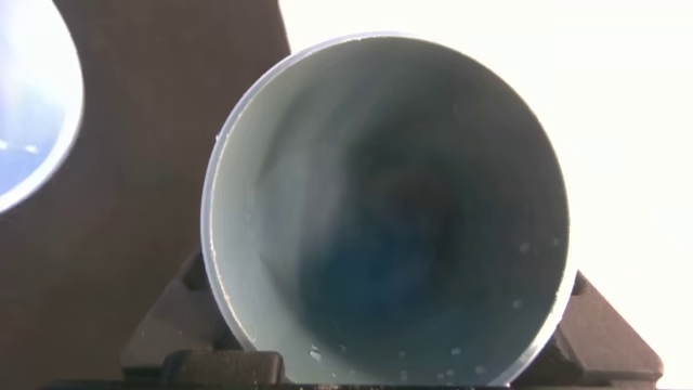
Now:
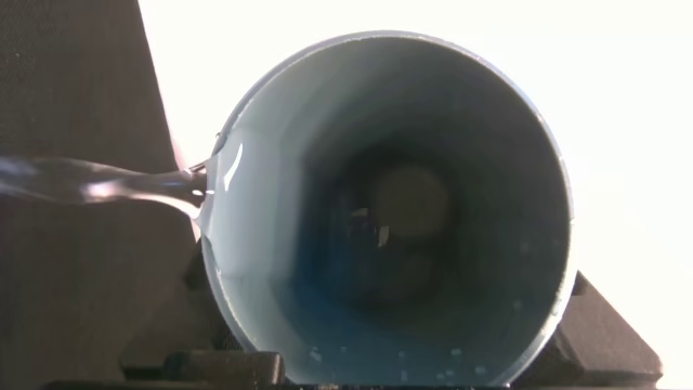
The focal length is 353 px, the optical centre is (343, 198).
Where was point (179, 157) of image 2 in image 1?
hidden
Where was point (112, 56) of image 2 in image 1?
[250, 27]
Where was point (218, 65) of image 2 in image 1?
[341, 24]
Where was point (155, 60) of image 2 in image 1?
[286, 28]
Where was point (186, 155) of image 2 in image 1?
hidden
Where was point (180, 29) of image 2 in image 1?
out of view
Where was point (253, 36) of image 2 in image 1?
out of view
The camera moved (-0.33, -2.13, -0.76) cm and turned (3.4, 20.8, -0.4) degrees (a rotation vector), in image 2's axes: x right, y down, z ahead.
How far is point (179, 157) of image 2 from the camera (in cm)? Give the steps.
Match in image 1: hidden, so can't triangulate
Estimated depth ≈ 35.6 cm
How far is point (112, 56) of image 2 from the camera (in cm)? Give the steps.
Match in image 1: (250, 27)
Lens distortion: small
Without the rotation = (250, 27) rotated by (-3.4, -20.8, 0.4) degrees = (98, 23)
Parallax in y = 23 − 56 = -33 px
Pixels from centre = 23 − 198 = -175 px
Depth = (focal length × move down − pixels from centre × move ahead) ÷ parallax = (353 × (-2.13) − (-175) × (-0.76)) ÷ (-33) = (-751.89 − 133) ÷ (-33) = -884.89 ÷ (-33) = 26.8 cm
